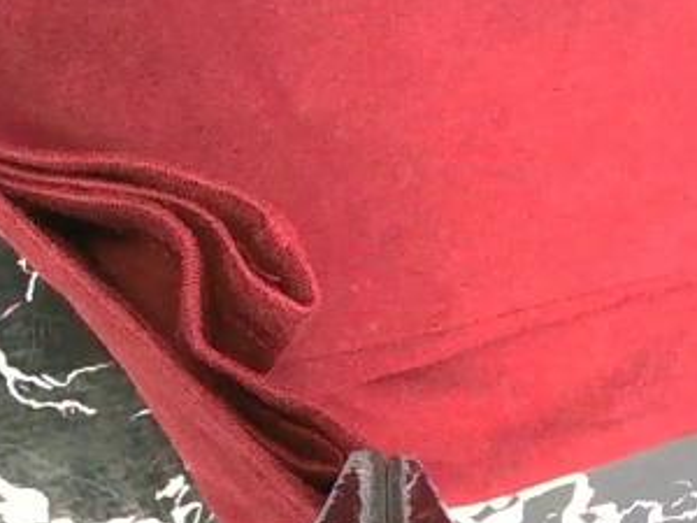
[INFO] depth to the spot at 561,333 (metres): 0.25
[INFO] proximity winner the spot at 630,208 vs the spot at 221,442: spot at 221,442
[INFO] the spot at 628,319 distance to camera (metres): 0.26
[INFO] front-most of the spot at 544,5, the spot at 17,496: spot at 17,496
